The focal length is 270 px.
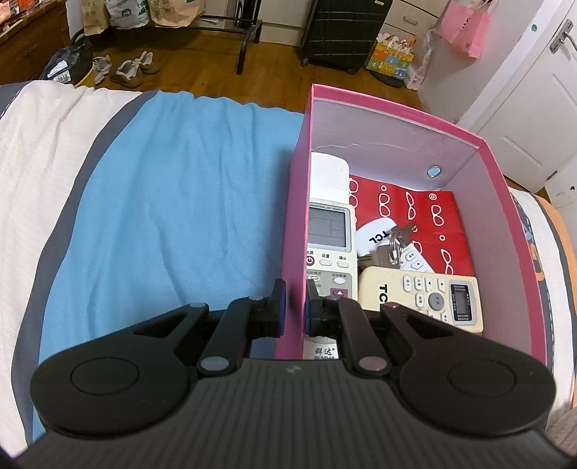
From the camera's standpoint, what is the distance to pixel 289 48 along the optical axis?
1.300 m

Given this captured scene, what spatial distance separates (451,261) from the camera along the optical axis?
9.61 inches

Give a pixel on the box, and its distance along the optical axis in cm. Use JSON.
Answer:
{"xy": [397, 144], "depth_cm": 25.9}

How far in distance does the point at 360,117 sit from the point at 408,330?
0.213 meters

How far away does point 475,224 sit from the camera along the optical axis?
0.246 m

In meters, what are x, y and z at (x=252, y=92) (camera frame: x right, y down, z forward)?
(-0.160, -0.540, 1.029)

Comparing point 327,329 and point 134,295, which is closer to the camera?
point 327,329

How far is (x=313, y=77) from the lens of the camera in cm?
120.0

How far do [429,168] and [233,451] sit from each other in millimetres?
320

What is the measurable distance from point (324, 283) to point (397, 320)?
0.382 feet

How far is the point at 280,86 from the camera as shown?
43.12 inches

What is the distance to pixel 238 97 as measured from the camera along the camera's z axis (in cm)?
99.4

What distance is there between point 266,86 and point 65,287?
3.635ft

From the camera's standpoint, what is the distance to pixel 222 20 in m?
1.156

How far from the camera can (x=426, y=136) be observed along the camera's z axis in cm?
24.6

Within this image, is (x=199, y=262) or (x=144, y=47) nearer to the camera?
(x=199, y=262)

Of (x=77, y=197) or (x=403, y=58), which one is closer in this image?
(x=77, y=197)

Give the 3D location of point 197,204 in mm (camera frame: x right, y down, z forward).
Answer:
(-90, -17, 250)
